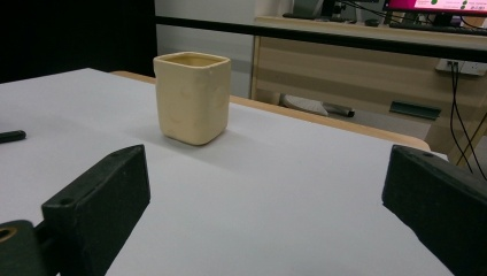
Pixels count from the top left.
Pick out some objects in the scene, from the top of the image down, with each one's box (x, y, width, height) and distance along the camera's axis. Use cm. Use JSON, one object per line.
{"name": "beige ceramic cup", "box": [154, 52, 77, 93], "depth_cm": 29.6}
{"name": "white power outlet", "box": [435, 59, 30, 13], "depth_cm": 110.9}
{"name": "white power outlet", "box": [461, 62, 26, 14], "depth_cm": 106.4}

